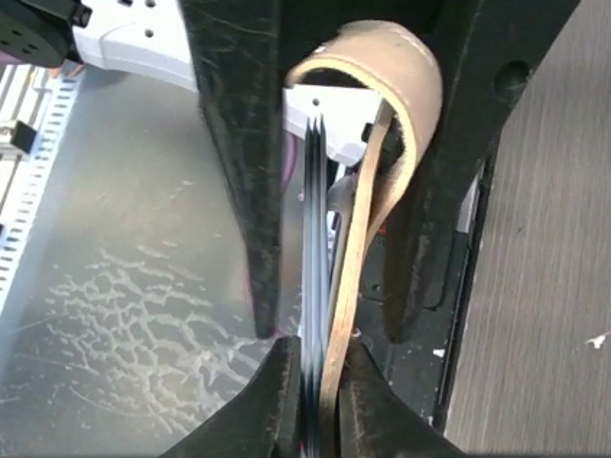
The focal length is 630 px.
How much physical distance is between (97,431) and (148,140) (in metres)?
0.30

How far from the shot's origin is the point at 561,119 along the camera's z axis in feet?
1.71

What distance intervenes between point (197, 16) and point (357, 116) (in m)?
0.30

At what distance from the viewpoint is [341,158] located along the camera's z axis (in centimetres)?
41.7

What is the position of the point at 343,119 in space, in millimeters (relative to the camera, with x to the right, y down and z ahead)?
(25, -71, 411)

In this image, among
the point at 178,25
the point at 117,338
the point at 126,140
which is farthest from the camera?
the point at 126,140

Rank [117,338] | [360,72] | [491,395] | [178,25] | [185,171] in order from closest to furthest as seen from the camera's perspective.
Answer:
[360,72] → [178,25] → [491,395] → [117,338] → [185,171]

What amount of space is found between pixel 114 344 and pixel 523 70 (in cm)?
53.6

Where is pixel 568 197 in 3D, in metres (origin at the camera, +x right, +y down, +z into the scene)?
(0.212, -0.025, 0.497)

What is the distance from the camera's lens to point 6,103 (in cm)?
76.1

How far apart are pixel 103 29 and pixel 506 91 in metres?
0.31

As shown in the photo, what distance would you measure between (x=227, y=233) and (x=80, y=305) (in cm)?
17.0

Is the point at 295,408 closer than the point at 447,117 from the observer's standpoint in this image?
Yes

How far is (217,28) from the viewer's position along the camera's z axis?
0.12 metres

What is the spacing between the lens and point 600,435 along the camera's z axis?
0.43 meters

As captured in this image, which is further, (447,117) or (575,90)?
(575,90)

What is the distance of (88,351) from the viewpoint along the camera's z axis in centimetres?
60.6

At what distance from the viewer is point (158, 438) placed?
0.55 m

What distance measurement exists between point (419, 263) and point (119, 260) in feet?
1.70

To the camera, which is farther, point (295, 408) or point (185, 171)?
point (185, 171)

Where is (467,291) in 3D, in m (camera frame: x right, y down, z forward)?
(0.132, 0.051, 0.500)

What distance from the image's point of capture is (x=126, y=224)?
0.64m

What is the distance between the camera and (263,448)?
7.9 cm
